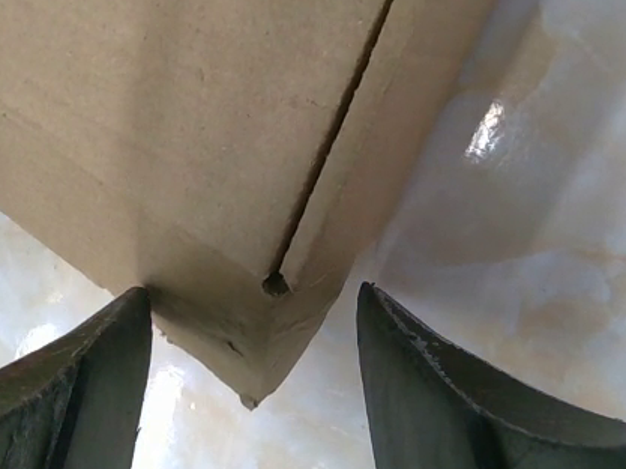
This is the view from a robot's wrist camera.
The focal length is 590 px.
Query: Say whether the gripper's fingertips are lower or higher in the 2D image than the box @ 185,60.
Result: lower
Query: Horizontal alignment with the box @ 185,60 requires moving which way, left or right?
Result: left
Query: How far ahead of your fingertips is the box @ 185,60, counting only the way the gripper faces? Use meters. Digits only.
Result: 0.014
